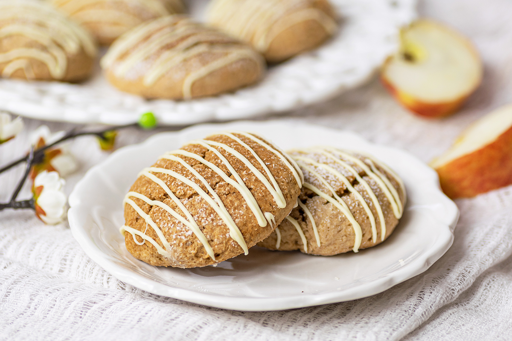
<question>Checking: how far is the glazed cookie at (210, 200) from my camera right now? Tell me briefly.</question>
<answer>Roughly 10.3 in.</answer>
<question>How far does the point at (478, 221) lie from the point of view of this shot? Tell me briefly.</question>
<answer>Around 12.2 in.</answer>
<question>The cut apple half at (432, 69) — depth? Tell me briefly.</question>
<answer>Depth: 16.4 in.</answer>
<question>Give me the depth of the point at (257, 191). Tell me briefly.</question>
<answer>Roughly 10.4 in.</answer>
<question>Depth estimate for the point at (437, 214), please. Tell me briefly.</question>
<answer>I'd estimate 11.3 in.</answer>
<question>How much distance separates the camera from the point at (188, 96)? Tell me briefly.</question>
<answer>Looks like 15.4 in.</answer>
